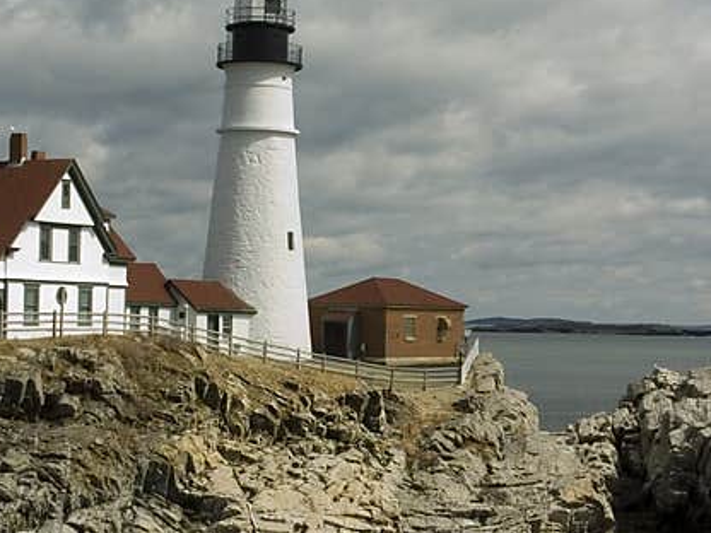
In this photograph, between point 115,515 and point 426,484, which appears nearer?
point 115,515

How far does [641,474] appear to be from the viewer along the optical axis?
118 ft

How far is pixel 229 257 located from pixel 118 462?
1390 centimetres

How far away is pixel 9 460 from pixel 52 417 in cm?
295

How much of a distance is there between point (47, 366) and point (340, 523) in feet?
24.8

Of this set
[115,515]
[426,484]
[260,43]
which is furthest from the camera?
[260,43]

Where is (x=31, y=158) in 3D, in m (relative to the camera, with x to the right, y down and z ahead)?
(-8.72, -2.91, 35.69)

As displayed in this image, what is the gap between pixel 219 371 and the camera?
31147 mm

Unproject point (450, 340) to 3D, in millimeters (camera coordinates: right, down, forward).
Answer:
(3231, 2531, 43914)

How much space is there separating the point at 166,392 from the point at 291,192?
36.9 ft

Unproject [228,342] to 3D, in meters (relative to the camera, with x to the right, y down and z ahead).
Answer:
(-3.50, 2.11, 35.93)

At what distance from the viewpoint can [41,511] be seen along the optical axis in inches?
930

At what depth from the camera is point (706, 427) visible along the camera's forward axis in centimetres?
3401

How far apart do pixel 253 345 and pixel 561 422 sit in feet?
96.8

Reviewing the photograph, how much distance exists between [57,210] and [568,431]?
16809mm

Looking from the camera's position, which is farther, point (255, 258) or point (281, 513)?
point (255, 258)

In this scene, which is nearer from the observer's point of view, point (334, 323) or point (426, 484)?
point (426, 484)

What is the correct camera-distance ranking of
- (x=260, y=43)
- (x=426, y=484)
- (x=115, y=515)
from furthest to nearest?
(x=260, y=43) > (x=426, y=484) > (x=115, y=515)

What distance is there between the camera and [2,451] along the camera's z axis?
25191mm

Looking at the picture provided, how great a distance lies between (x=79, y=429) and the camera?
26849mm

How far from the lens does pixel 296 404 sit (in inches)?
1230

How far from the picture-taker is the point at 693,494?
3196cm

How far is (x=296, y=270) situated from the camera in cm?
3956
